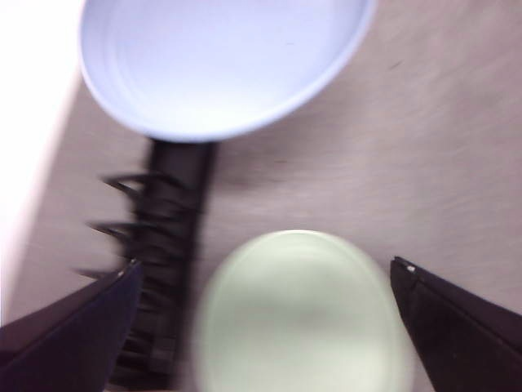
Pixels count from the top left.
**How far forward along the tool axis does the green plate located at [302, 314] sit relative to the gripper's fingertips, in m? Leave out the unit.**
0.18

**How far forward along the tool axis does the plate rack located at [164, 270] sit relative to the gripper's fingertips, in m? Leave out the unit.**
0.27

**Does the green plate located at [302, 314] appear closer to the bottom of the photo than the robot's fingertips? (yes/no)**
yes

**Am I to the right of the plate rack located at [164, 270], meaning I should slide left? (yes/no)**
yes

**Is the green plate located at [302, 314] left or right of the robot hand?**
right

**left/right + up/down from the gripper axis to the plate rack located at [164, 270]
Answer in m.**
left 0.12 / down 0.17

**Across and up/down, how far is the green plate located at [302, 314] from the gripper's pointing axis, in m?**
right 0.03 / down 0.16

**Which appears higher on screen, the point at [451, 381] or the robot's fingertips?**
the robot's fingertips

